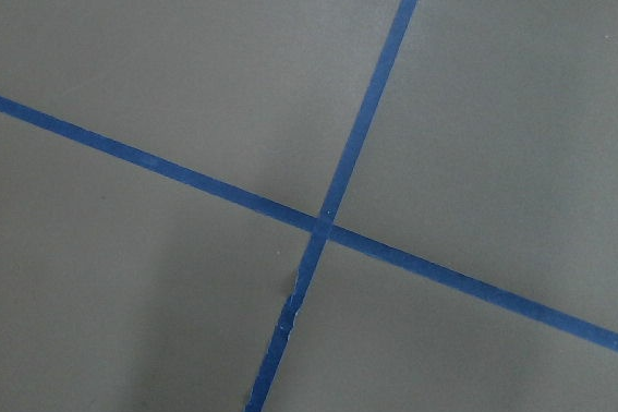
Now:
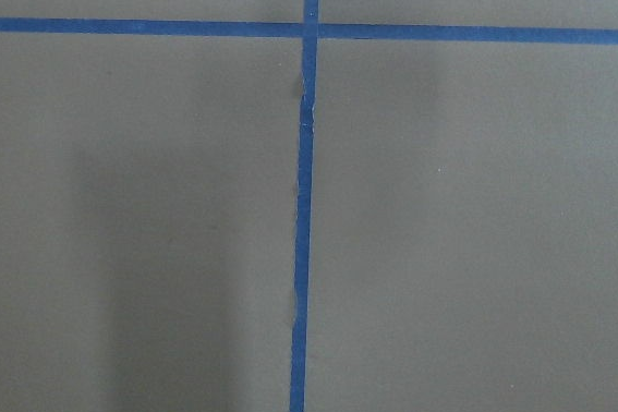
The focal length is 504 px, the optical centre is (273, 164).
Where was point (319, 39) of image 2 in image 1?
[328, 242]
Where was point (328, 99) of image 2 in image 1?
[316, 309]
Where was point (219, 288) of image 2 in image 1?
out of view
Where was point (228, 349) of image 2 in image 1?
out of view
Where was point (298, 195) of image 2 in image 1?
[246, 404]
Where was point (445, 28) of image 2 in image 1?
[466, 279]
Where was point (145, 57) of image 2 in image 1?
[145, 194]
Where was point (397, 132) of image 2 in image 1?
[378, 375]
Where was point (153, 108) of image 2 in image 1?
[132, 249]
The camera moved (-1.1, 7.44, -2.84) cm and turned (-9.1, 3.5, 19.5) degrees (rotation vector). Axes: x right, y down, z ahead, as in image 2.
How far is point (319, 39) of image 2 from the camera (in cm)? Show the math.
Same point in image 1: (328, 242)
Lens distortion: small
With the camera's turn undone = (328, 242) rotated by (9.1, -3.5, -19.5) degrees = (306, 145)
Parallax in y = 145 - 39 = 106 px
Pixels from centre = 145 - 164 = -19 px
Depth = (focal length · move down - pixels from centre · move ahead) / parallax = (504 · 7.44 - (-19) · (-2.84)) / 106 = (3749.76 - 53.96) / 106 = 3695.8 / 106 = 34.9 cm
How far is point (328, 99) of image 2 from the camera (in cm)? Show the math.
Same point in image 1: (316, 309)
Lens distortion: small
With the camera's turn undone = (316, 309) rotated by (9.1, -3.5, -19.5) degrees = (316, 210)
Parallax in y = 210 - 99 = 111 px
Pixels from centre = 210 - 164 = 46 px
Depth = (focal length · move down - pixels from centre · move ahead) / parallax = (504 · 7.44 - 46 · (-2.84)) / 111 = (3749.76 - (-130.64)) / 111 = 3880.4 / 111 = 35.0 cm
